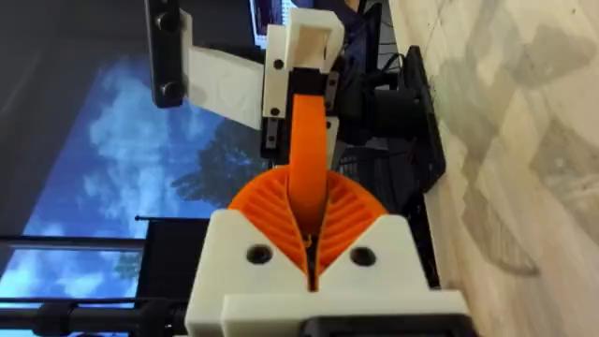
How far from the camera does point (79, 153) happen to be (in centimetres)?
225.8

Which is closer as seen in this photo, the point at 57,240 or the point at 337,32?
the point at 337,32

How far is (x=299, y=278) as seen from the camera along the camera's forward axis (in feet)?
0.331

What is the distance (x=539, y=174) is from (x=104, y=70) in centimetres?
281.6

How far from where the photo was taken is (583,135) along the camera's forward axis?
0.201 meters

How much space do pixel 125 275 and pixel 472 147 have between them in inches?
90.29

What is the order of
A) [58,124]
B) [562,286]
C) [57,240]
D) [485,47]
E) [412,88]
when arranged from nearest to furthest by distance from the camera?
[562,286] → [485,47] → [412,88] → [57,240] → [58,124]

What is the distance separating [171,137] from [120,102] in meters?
0.444

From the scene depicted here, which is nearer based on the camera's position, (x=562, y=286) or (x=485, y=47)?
(x=562, y=286)

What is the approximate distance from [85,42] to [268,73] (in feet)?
9.334

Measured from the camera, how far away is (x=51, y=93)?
2.356m

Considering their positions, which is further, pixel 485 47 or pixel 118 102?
pixel 118 102

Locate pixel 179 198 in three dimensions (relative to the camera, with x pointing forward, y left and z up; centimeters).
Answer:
(226.1, 82.0, -23.3)

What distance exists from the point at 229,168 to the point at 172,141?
0.437 m

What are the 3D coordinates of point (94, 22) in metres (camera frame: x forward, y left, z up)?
(2.564, 1.572, 1.058)

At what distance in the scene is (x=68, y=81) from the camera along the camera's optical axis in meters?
2.394

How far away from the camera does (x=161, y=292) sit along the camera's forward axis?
152.6cm

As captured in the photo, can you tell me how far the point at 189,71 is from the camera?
1.074ft

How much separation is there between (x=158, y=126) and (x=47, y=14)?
1241mm

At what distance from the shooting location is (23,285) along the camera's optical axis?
2.042m

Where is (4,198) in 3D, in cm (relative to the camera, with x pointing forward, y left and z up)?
(214.7, 188.0, -22.2)

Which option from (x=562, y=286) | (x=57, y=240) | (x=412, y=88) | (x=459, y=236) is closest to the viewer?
(x=562, y=286)

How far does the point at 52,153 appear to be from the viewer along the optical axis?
2242mm
